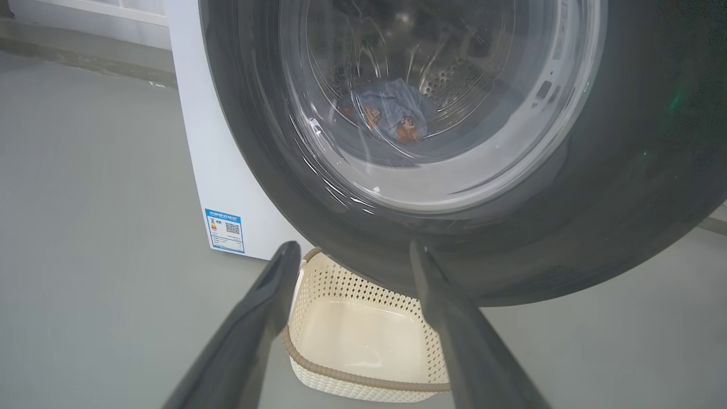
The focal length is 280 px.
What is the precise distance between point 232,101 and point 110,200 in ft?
1.66

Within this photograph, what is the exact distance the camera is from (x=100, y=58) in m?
0.90

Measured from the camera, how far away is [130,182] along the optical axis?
64.6 cm

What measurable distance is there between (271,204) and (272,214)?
0.02 m

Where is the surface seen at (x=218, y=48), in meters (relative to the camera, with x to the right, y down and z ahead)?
(-0.149, -0.155, 0.275)

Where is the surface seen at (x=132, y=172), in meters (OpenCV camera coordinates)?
(-0.582, -0.067, 0.668)

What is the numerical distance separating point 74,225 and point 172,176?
0.22m

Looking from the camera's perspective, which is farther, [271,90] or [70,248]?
[70,248]

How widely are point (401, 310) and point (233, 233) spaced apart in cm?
36.0

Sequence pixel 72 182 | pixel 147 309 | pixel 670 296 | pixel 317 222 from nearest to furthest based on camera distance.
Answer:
pixel 317 222 < pixel 147 309 < pixel 72 182 < pixel 670 296

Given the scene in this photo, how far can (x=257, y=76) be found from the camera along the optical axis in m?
0.32

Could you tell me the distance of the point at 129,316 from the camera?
1.411ft

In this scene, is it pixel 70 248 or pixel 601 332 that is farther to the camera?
pixel 601 332

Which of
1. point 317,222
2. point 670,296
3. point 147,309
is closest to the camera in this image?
point 317,222

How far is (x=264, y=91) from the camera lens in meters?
0.33

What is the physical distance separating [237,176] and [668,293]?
47.08 inches

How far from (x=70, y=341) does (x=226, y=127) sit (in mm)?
397

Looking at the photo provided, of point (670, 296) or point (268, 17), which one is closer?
point (268, 17)

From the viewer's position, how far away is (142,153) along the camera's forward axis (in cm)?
72.4

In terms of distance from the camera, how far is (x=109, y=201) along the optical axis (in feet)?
1.94

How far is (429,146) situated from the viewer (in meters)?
0.42

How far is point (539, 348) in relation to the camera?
547 mm

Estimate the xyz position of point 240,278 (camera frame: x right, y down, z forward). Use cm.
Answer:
(-24.1, 15.4, 53.1)
